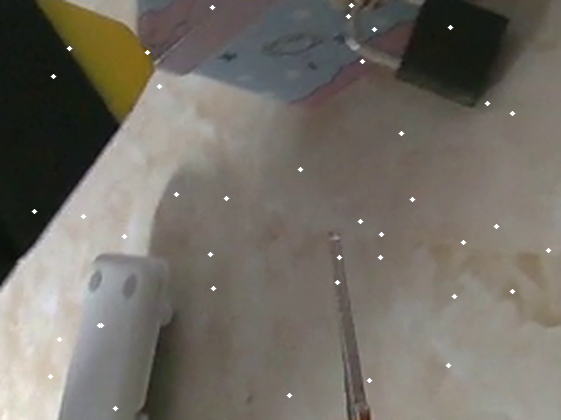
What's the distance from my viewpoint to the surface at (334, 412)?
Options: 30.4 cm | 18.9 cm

30.4 cm

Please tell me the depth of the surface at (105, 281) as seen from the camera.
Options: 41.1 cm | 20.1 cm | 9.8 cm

41.1 cm

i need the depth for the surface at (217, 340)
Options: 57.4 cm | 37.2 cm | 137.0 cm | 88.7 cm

37.2 cm

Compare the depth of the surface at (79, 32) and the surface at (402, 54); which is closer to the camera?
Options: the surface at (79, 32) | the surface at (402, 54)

the surface at (79, 32)

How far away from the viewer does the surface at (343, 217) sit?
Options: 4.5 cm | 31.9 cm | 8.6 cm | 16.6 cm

31.9 cm

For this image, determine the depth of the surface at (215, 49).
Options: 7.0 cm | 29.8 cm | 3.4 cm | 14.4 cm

29.8 cm

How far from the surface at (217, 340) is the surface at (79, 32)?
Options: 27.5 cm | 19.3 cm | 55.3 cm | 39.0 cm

19.3 cm

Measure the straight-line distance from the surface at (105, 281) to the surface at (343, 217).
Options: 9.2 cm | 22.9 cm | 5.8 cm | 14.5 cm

14.5 cm

